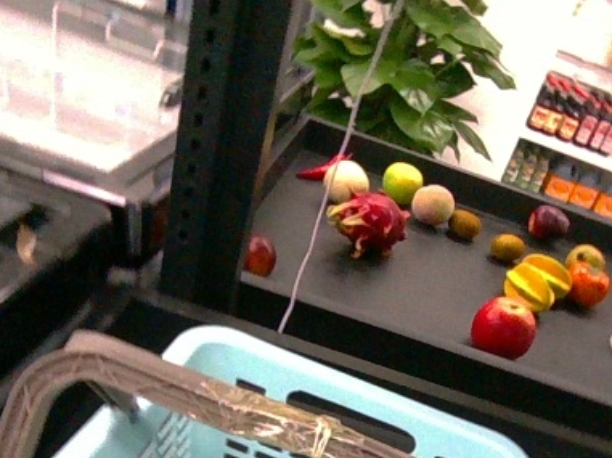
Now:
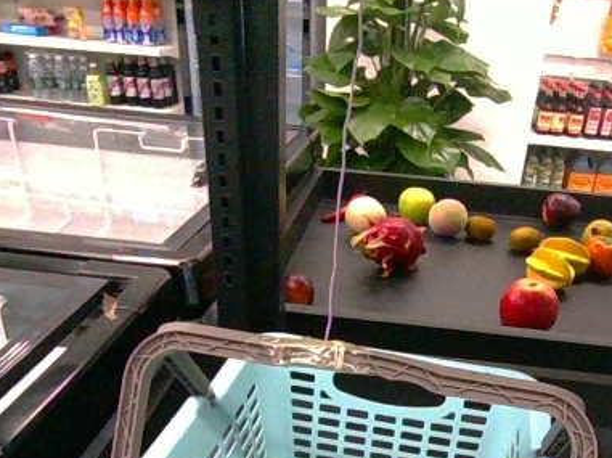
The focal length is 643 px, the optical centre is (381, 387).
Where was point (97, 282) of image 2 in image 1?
[17, 205]
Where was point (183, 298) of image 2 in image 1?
[123, 245]
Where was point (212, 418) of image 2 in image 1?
[129, 436]
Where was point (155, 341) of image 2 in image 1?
[63, 361]
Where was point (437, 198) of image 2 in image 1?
[426, 181]
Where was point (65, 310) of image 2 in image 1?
out of view
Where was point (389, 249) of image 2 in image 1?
[367, 230]
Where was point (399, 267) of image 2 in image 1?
[372, 250]
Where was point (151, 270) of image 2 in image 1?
[89, 205]
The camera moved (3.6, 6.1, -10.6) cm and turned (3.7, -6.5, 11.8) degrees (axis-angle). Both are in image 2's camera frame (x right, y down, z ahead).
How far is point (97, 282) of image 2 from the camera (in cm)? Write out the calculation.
In image 1: (17, 205)
Lens distortion: small
With the camera's turn undone = (17, 205) rotated by (-3.7, 6.5, -11.8) degrees = (88, 323)
Parallax in y = 323 - 282 = 41 px
Pixels from centre = 323 - 387 = -64 px
Depth = (focal length · move down - pixels from centre · move ahead) / parallax = (643 · 6.1 - (-64) · (-10.6)) / 41 = (3922.3 - 678.4) / 41 = 3243.9 / 41 = 79.1 cm
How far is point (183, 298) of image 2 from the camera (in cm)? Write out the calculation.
In image 1: (123, 245)
Lens distortion: small
With the camera's turn undone = (123, 245) rotated by (-3.7, 6.5, -11.8) degrees = (188, 338)
Parallax in y = 338 - 298 = 40 px
Pixels from centre = 338 - 387 = -49 px
Depth = (focal length · move down - pixels from centre · move ahead) / parallax = (643 · 6.1 - (-49) · (-10.6)) / 40 = (3922.3 - 519.4) / 40 = 3402.9 / 40 = 85.1 cm
